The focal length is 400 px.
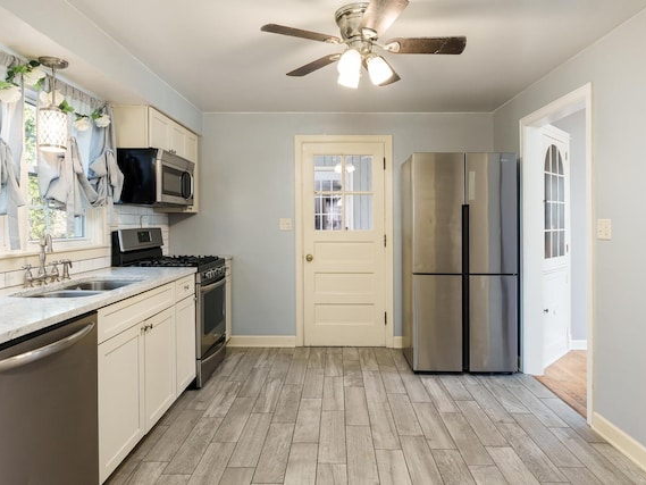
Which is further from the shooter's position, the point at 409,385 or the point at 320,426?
the point at 409,385

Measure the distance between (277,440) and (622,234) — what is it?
7.26ft

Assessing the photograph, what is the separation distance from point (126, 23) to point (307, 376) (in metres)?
2.67

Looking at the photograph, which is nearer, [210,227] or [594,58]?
[594,58]

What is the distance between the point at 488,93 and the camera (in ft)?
11.1

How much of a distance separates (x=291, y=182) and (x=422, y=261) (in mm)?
1533

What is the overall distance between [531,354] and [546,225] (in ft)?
3.58

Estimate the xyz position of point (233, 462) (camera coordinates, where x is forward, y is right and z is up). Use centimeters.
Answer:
(205, -46, -113)

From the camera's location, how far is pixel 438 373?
330 centimetres

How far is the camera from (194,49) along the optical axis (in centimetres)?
250

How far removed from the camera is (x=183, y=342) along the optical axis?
107 inches

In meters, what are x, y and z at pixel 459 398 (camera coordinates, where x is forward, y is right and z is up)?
(2.85, 0.97, -1.10)

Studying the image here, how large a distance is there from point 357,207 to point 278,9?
7.22ft

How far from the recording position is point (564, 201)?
12.2 feet

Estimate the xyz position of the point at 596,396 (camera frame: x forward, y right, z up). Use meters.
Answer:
(2.40, 1.64, -0.92)

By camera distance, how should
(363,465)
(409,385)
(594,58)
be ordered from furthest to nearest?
(409,385) → (594,58) → (363,465)

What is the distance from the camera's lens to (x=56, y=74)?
7.55 feet

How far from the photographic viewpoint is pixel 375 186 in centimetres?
398

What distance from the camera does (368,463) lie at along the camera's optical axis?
80.4 inches

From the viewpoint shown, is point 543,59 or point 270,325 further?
point 270,325

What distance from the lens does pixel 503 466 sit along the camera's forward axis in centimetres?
202

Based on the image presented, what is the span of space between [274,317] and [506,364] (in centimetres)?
213

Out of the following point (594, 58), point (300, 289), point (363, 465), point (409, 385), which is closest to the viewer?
point (363, 465)
